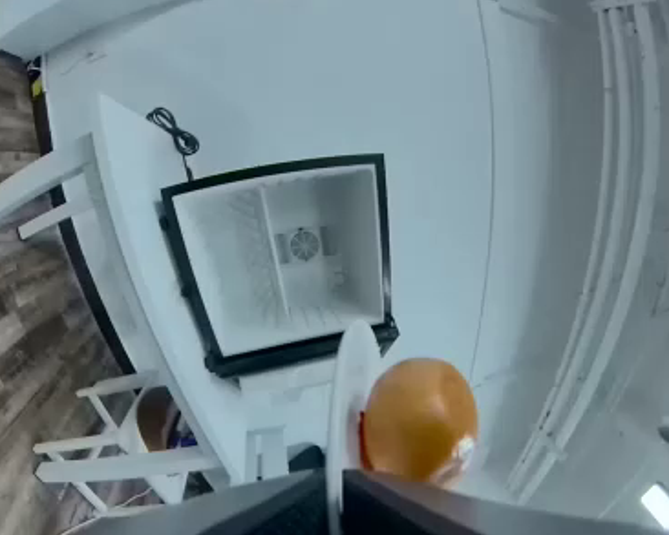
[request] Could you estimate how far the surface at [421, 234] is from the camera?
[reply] 126.4 cm
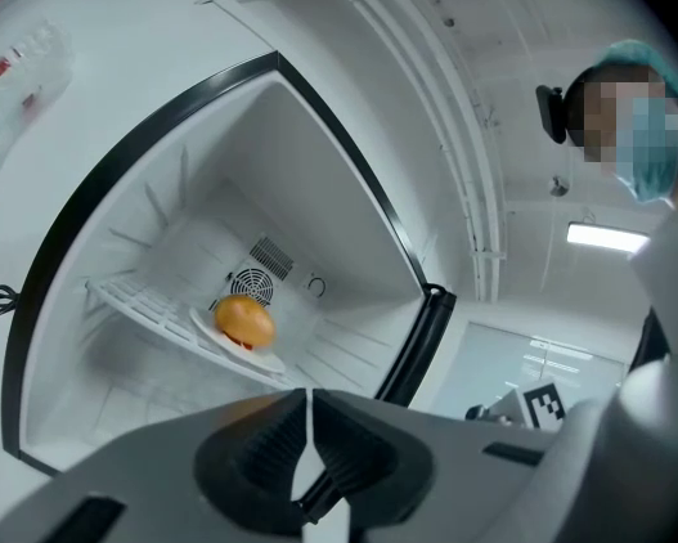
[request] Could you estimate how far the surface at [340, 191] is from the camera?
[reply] 22.8 cm
